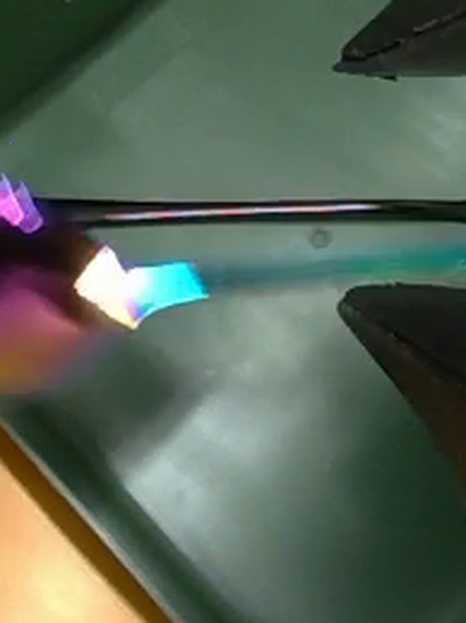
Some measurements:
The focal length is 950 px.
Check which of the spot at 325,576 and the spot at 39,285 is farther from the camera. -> The spot at 325,576.
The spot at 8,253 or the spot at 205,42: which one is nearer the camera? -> The spot at 8,253.
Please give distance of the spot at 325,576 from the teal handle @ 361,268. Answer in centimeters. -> 8.1 cm.
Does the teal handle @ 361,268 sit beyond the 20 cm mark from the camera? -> Yes.
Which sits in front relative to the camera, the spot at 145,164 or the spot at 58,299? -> The spot at 58,299.
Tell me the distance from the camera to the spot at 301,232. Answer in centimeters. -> 27.2 cm.
